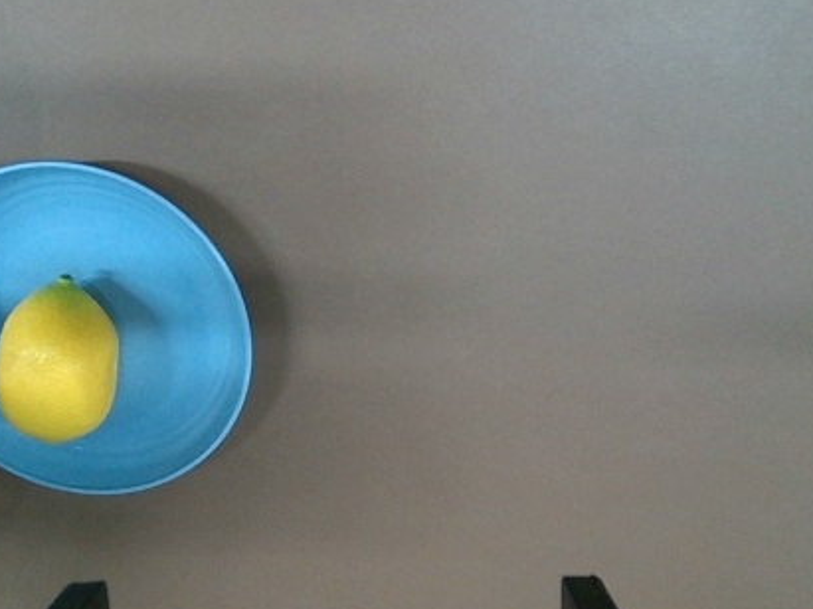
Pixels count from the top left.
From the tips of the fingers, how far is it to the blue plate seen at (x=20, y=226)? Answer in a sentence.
Distance from the claw tips to the blue plate seen at (x=20, y=226) is estimated at 33.5 cm.
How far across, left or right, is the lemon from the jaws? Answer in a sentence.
Relative to the jaws, the side-to-side position of the lemon is 15.7 cm to the left.
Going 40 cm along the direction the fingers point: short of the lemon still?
No.
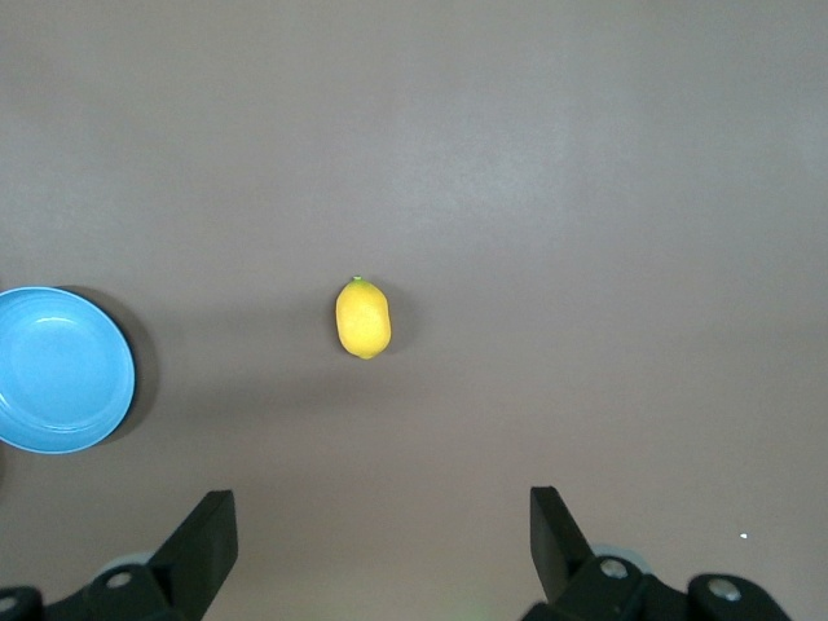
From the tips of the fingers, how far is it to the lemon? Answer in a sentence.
Distance from the claw tips to the lemon is estimated at 38.1 cm.
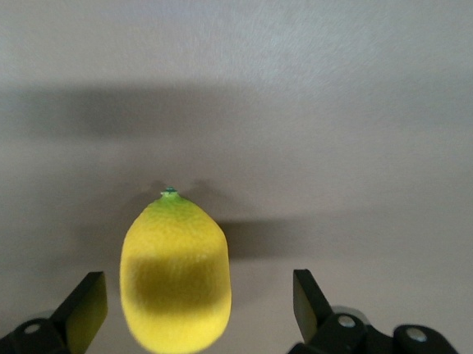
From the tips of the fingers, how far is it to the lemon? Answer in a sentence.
Distance from the claw tips to the lemon is estimated at 1.9 cm.
